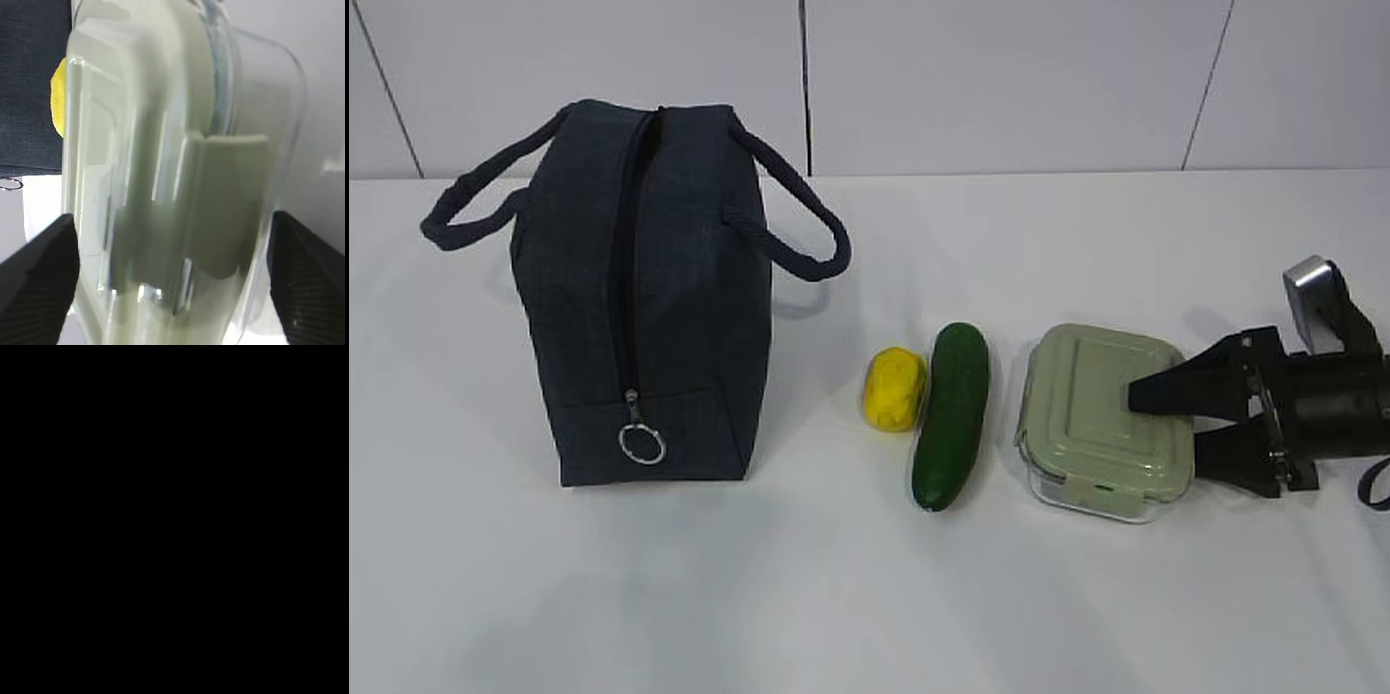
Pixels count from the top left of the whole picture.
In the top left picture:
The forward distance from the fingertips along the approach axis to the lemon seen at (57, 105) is 6.1 in.
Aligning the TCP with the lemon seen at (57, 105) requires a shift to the left.
